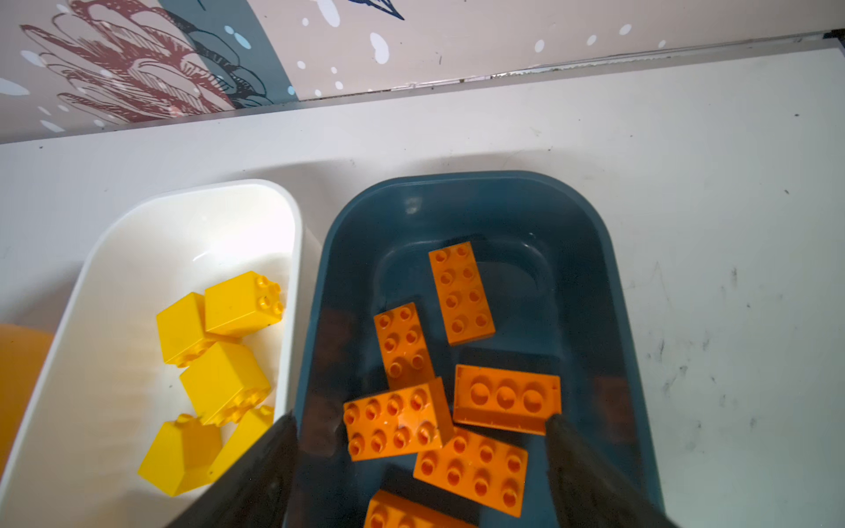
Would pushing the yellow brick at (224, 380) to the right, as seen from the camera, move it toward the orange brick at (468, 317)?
yes

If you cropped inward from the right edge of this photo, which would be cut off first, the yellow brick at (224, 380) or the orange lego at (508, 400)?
the orange lego

